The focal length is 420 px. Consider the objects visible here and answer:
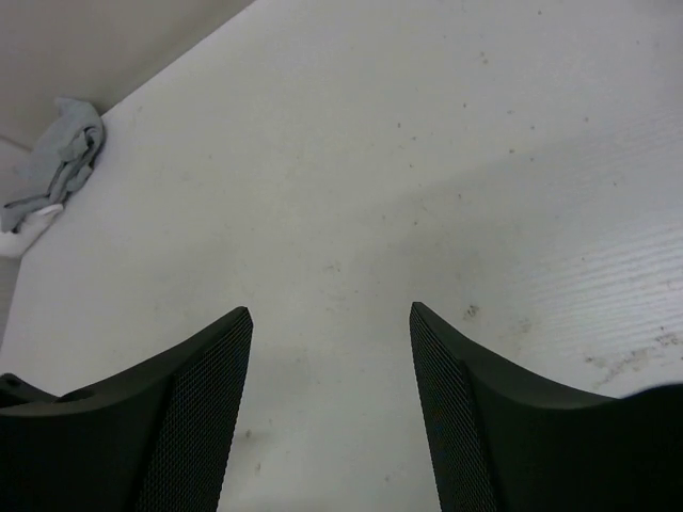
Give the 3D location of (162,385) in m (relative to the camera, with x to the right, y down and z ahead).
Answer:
(-0.035, 0.025, 0.081)

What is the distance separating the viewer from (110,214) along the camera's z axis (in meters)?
0.558

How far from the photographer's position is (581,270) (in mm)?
234

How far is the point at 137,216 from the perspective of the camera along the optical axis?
0.518m

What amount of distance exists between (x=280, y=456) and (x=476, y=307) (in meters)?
0.180

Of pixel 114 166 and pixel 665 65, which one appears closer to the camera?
pixel 665 65

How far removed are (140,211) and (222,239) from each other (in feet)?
0.564

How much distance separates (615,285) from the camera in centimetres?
22.3

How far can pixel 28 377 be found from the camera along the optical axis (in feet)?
1.842

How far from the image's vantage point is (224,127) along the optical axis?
46.6cm

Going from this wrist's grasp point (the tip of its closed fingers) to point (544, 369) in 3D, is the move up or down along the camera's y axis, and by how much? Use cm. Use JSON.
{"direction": "down", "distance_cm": 4.1}

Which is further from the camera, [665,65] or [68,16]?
[68,16]

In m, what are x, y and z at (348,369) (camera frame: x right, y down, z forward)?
(0.004, 0.078, 0.297)

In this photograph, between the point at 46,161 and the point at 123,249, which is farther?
the point at 46,161

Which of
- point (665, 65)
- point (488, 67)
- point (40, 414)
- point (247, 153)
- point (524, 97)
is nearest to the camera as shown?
point (40, 414)

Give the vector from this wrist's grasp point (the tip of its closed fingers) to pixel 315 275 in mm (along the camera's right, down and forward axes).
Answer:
(-17, -7, 187)

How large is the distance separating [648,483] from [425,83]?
33.5 centimetres

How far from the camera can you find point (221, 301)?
15.32 inches

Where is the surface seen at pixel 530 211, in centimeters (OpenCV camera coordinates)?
(11.6, -3.0, 25.8)

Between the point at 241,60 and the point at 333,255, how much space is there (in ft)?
0.975

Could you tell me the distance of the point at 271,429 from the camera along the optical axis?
319 mm

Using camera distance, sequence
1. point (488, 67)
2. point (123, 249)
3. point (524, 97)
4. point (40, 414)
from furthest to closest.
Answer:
point (123, 249), point (488, 67), point (524, 97), point (40, 414)

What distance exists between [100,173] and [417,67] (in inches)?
19.60

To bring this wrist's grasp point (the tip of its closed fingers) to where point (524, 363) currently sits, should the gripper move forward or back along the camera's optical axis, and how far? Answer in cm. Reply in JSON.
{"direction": "forward", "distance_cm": 8.8}

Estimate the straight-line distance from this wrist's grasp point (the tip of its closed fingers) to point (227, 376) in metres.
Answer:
0.043

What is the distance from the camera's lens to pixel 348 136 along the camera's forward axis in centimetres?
35.9

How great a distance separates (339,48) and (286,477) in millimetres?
372
